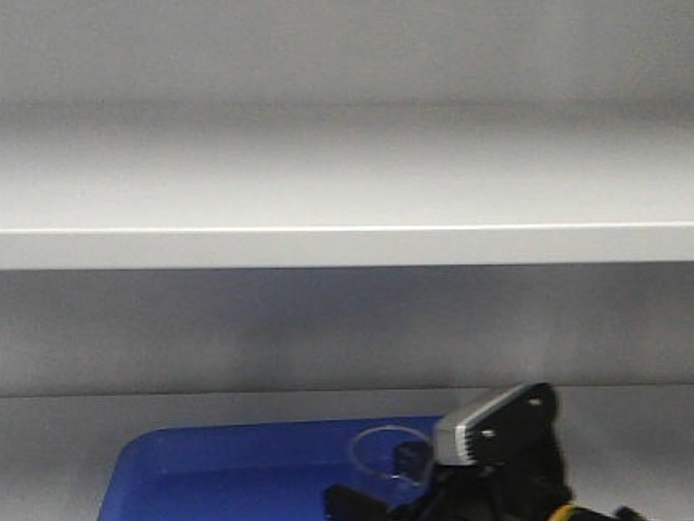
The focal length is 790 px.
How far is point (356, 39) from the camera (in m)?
0.67
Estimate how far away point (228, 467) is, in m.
0.66
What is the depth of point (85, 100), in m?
0.68
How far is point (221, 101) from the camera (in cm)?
68.2
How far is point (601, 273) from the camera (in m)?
0.77
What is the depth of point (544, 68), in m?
0.69
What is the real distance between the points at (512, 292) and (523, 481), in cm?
38.6
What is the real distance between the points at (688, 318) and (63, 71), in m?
0.63
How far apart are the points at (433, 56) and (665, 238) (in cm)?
37.9
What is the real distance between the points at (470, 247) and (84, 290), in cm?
50.0
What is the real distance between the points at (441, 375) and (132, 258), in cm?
48.9
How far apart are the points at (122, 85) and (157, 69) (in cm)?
3.4
